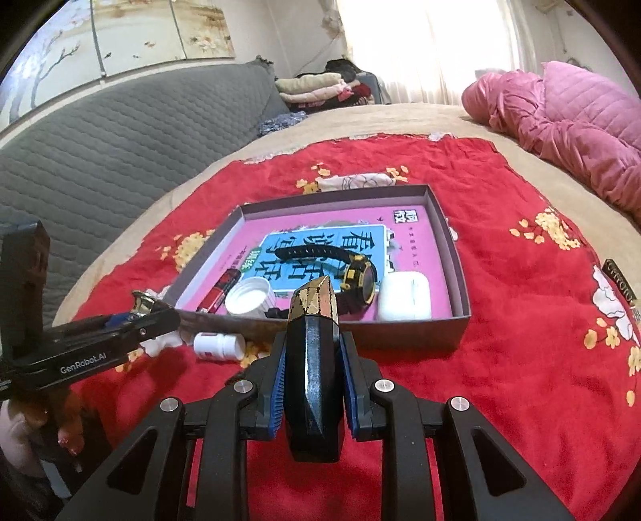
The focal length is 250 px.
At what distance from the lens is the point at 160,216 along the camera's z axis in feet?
1.93

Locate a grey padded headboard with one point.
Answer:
[119,140]

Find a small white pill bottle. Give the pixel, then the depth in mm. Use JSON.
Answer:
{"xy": [218, 345], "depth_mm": 208}

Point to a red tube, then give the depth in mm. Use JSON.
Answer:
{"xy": [220, 290], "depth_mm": 267}

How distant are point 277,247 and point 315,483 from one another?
271 millimetres

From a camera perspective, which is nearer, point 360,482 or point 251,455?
point 360,482

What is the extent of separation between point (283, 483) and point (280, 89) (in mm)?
2144

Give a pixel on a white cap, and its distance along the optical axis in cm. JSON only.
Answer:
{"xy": [250, 296], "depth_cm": 24.9}

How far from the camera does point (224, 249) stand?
13.84 inches

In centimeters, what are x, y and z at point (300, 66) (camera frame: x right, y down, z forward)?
(-16.4, -218.5, 191.3)

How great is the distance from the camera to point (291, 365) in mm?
97

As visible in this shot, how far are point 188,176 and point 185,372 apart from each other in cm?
93.0

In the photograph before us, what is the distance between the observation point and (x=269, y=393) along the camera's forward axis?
0.245 feet

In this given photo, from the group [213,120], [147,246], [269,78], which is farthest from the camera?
[269,78]

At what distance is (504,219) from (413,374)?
260 millimetres

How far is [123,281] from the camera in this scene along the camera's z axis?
0.35m

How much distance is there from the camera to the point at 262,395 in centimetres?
7.4

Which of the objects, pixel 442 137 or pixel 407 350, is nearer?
pixel 407 350

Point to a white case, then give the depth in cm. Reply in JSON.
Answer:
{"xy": [404, 296], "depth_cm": 18.6}

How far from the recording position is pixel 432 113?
0.94 meters

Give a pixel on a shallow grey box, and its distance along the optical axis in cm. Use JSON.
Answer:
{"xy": [460, 281], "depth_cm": 17.6}

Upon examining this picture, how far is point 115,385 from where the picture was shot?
20.0 centimetres

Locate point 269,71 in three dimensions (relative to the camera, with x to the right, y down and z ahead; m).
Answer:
(-0.364, -1.593, 1.429)
